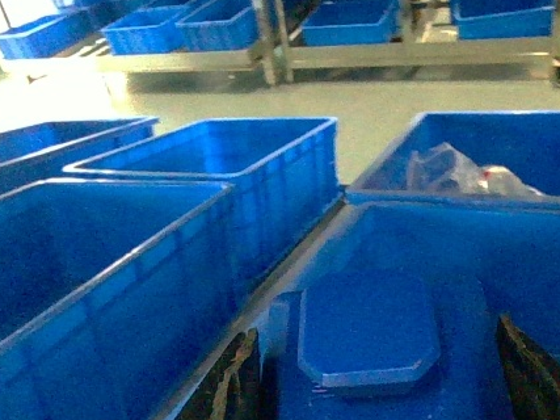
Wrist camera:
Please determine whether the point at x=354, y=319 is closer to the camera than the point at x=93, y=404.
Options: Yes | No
Yes
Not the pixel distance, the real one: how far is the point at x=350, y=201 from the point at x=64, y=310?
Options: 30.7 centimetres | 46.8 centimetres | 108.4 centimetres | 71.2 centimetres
30.7 centimetres
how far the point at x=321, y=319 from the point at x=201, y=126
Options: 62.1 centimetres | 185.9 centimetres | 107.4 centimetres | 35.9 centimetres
107.4 centimetres
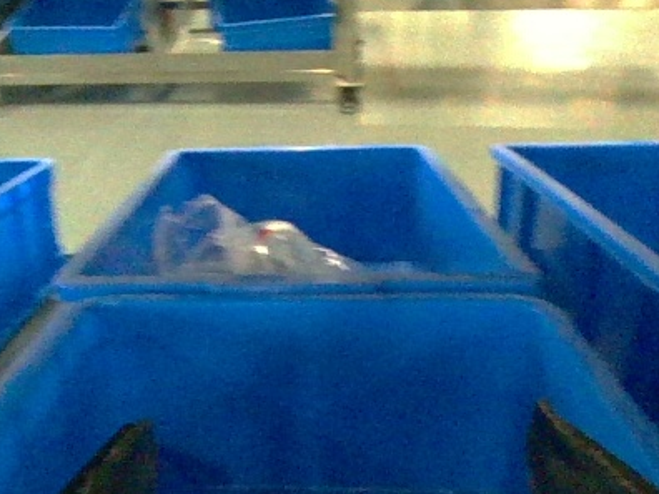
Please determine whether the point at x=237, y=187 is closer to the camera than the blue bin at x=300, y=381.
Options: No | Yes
No
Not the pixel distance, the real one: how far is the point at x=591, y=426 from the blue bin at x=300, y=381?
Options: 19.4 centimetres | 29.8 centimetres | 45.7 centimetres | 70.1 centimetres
19.4 centimetres
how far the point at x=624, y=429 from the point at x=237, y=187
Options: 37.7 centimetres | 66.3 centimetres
66.3 centimetres
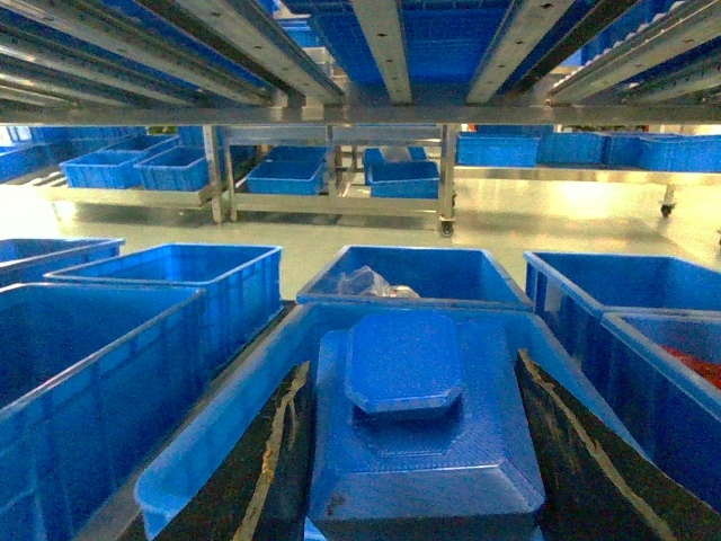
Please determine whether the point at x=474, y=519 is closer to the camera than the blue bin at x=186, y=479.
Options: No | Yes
Yes
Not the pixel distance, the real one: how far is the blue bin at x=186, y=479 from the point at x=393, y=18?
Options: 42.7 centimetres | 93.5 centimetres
42.7 centimetres
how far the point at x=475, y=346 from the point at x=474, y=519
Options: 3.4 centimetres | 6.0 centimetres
3.4 centimetres
